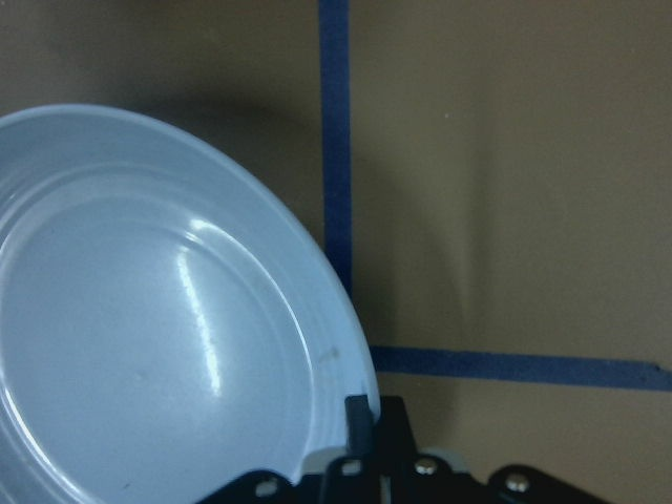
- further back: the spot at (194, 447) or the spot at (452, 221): the spot at (194, 447)
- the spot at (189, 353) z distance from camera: 0.183 meters
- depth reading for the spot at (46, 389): 0.197 meters
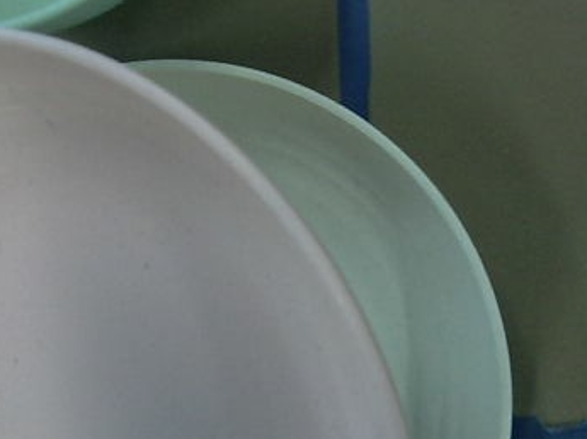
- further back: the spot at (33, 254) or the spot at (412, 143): the spot at (412, 143)
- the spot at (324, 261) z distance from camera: 0.154 meters
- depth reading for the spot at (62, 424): 0.199 meters
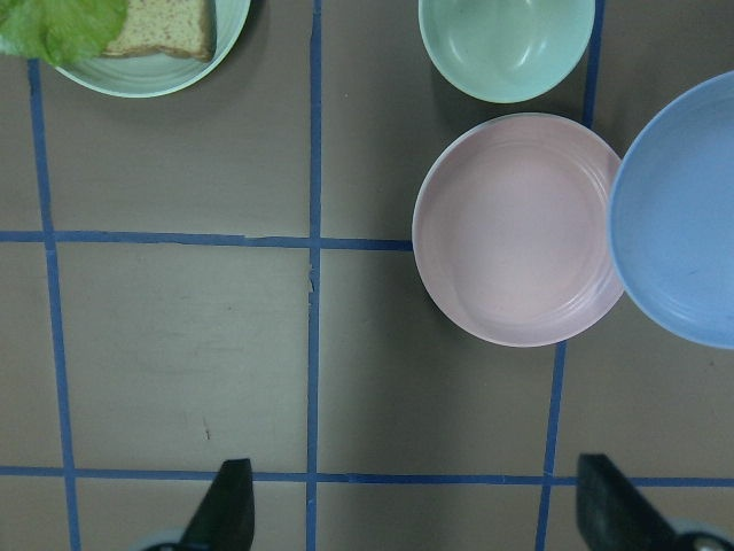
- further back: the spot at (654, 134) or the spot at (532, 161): the spot at (532, 161)
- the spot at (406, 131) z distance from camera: 0.474 meters
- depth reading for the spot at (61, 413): 0.516 meters
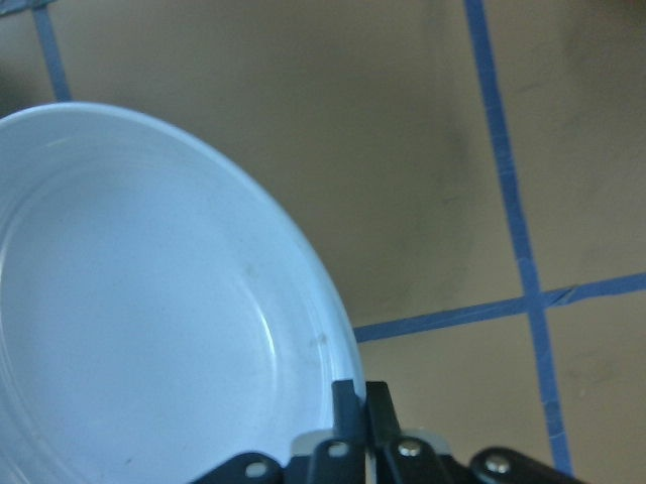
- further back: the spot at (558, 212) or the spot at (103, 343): the spot at (558, 212)
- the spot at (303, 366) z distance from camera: 0.173 meters
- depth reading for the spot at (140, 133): 0.153 meters
